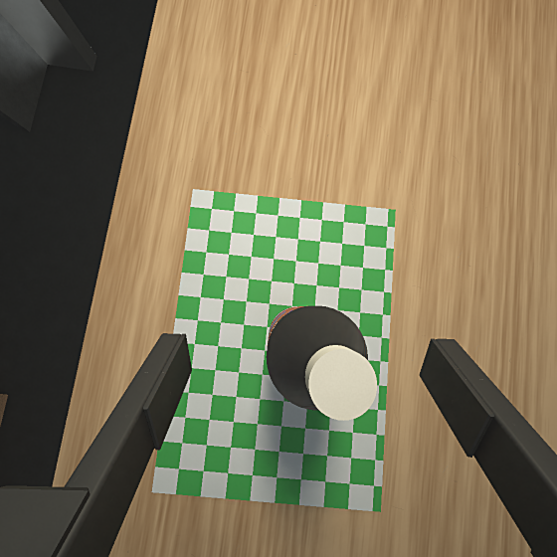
Q: How far is the bottle @ [328, 370] in front of your fingers, counting only the gripper's forward direction? Answer in a sentence.
A: In the pointing direction, the distance still to close between the jaws and the bottle @ [328, 370] is 13 millimeters.
Q: How far to the side of the end effector does the bottle @ [328, 370] lie? Answer in a sentence.
A: The arm's lateral step to align the jaws with the bottle @ [328, 370] is 12 millimeters to the right.
Q: pointing at the spot at [444, 549]: required horizontal and vertical move
Answer in a sentence.
A: Getting the TCP in line with the spot at [444, 549] takes 183 millimeters to the right and 357 millimeters down.
Q: Is the gap between the fingertips and the spot at [213, 301] smaller than 100 millimeters? Reply YES or NO.
A: NO
